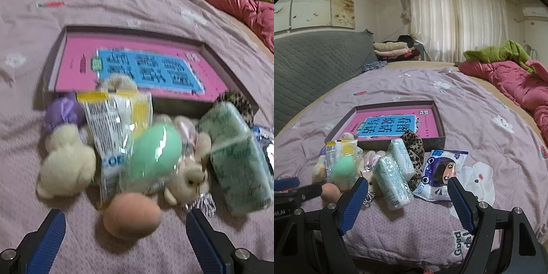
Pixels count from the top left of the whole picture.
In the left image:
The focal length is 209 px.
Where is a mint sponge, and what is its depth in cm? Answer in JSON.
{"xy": [155, 153], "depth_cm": 16.6}
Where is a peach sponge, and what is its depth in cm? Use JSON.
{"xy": [131, 215], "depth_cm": 15.0}
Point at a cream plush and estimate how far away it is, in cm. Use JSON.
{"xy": [66, 164], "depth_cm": 16.0}
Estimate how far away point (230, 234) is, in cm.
19.1
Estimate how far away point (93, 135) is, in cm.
17.3
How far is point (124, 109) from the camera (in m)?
0.186
